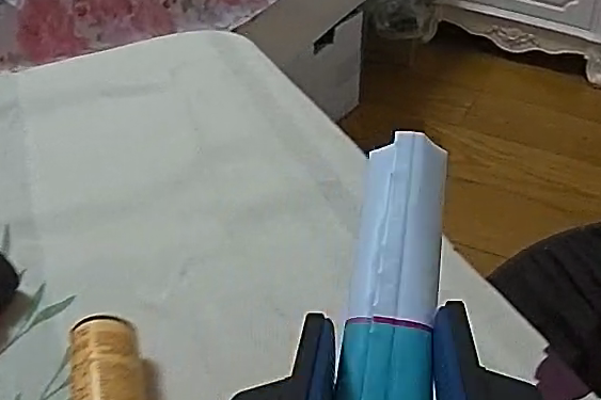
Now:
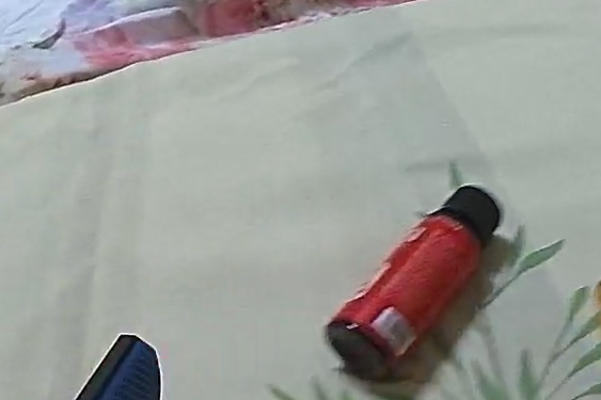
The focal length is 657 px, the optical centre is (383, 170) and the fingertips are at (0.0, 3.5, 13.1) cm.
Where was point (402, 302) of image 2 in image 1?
out of view
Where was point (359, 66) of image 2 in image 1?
out of view
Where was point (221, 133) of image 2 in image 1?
out of view
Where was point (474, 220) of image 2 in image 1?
out of view
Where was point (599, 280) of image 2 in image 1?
[70, 333]
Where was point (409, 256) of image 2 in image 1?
out of view
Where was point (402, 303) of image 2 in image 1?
out of view
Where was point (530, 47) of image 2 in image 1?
[113, 110]
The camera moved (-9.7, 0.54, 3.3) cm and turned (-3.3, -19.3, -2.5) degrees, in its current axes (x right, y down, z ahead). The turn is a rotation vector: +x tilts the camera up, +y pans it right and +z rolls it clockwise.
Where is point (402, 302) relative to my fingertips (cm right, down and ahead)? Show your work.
Same point in image 1: out of view, so can't triangulate
Depth ≈ 18.0 cm
Right of the camera = (x − centre x) × depth / focal length = (402 − 383) × 18.0 / 657 = 0.5 cm
Down from the camera = (y − centre y) × depth / focal length = (302 − 170) × 18.0 / 657 = 3.6 cm
Offset = (right, down, depth) − fingertips = (0.5, 3.6, 18.0) − (0.0, 3.5, 13.1) = (0.5, 0.1, 4.9) cm
Would closing now pinch that exact spot? no
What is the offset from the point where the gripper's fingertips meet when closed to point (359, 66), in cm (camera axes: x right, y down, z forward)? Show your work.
Same point in image 1: out of view, so can't triangulate
Depth ≈ 31.6 cm
Right of the camera = (x − centre x) × depth / focal length = (359 − 383) × 31.6 / 657 = -1.2 cm
Down from the camera = (y − centre y) × depth / focal length = (66 − 170) × 31.6 / 657 = -5.0 cm
Offset = (right, down, depth) − fingertips = (-1.2, -5.0, 31.6) − (0.0, 3.5, 13.1) = (-1.2, -8.5, 18.5) cm
Would closing now pinch that exact spot? no
